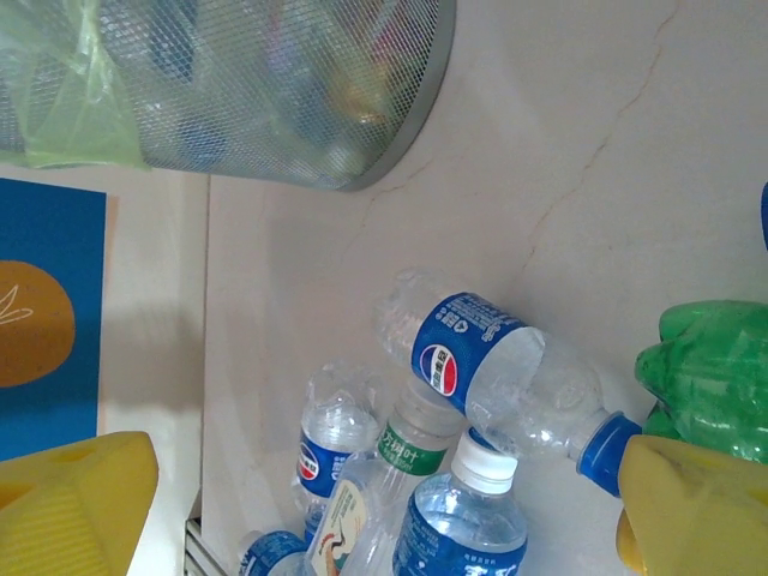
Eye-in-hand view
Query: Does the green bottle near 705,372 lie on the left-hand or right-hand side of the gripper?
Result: For the green bottle near 705,372, it's right.
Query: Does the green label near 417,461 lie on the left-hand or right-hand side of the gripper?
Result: For the green label near 417,461, it's right.
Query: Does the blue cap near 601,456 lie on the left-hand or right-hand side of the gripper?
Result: For the blue cap near 601,456, it's right.
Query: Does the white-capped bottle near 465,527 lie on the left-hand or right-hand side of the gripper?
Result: For the white-capped bottle near 465,527, it's right.
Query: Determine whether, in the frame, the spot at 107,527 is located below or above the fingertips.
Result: The spot at 107,527 appears below the fingertips in the frame.
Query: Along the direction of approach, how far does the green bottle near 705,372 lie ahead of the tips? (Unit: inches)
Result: 2.1 in ahead.
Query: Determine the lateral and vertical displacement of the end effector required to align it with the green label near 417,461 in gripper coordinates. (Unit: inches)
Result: It's 0.7 in to the right and 5.4 in down in the gripper's frame.
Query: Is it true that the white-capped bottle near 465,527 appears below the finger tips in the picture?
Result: Yes.
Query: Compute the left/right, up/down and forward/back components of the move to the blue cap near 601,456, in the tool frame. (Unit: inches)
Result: Measured from the fingertips in the end effector's frame, the blue cap near 601,456 lies 3.4 in to the right, 2.8 in down and 2.7 in forward.
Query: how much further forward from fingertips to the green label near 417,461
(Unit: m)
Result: 0.128 m in the pointing direction.
